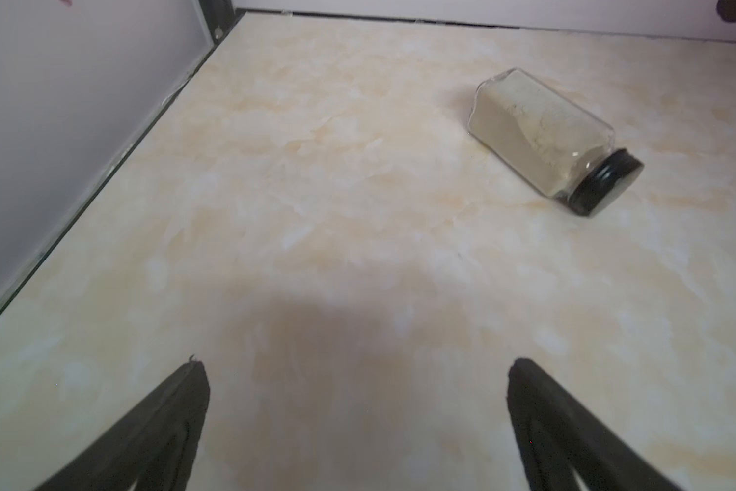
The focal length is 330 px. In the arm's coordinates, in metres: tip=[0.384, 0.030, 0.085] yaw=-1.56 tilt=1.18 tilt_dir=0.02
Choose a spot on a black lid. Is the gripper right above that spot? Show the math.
Black lid: at (605, 183)
Going straight down, the gripper lands at: (356, 425)
Offset right in the picture ≈ 0.146 m
Offset up in the picture ≈ 0.105 m
Picture right, in the arm's axes = (cos(yaw), sin(yaw)) = (cos(-1.56), sin(-1.56)) = (0.011, -1.000)
Picture up, in the arm's axes = (-sin(yaw), cos(yaw)) = (1.000, 0.011)
Move = offset right * picture right + offset up * picture up = 0.146 * (0.011, -1.000) + 0.105 * (1.000, 0.011) = (0.107, -0.145) m
Goal = tip + move = (0.384, 0.030) + (0.107, -0.145) = (0.491, -0.115) m
Length of the move = sqrt(0.107^2 + (-0.145)^2) = 0.180 m
Lined up (within 0.02 m)? 0.180 >= 0.02, so no
